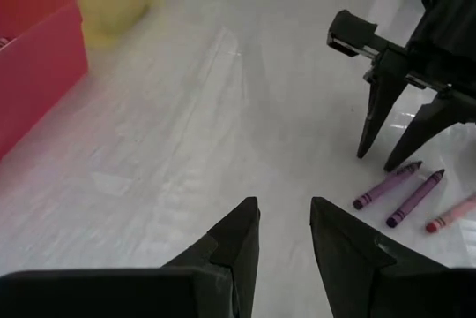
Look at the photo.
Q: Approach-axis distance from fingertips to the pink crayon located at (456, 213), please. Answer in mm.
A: 121 mm.
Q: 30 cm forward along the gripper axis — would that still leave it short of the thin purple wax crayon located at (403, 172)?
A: No.
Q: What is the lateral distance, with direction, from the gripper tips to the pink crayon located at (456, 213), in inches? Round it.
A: 6 in to the right.
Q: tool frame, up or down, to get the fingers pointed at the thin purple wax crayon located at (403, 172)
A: Down.
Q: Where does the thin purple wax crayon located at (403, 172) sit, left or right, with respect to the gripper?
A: Right.
